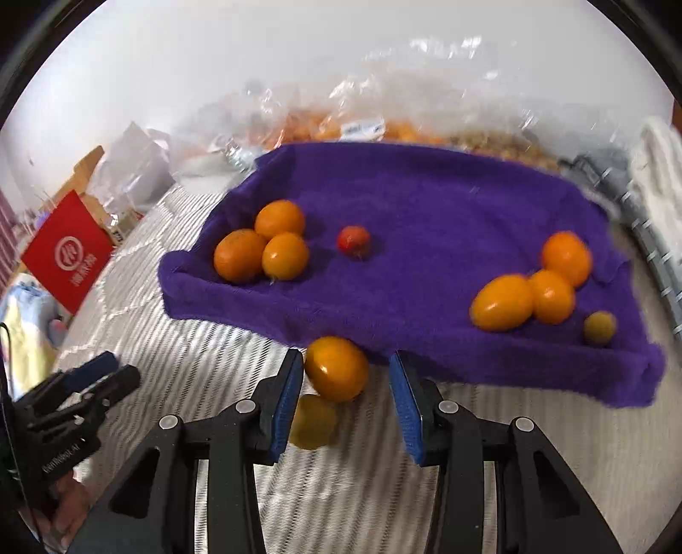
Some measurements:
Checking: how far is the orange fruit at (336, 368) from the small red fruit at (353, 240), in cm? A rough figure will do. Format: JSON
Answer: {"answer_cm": 9}
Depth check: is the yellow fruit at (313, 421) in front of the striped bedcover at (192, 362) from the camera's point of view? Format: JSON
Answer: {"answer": true}
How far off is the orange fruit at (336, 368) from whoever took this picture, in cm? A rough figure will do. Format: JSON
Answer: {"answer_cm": 11}
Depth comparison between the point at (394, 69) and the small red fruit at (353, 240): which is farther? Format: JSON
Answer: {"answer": "point at (394, 69)"}
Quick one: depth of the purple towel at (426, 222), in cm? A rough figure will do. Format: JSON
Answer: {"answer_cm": 20}
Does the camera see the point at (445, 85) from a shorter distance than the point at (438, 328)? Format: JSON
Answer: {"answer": false}
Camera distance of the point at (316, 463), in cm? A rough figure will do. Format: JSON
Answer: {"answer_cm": 11}
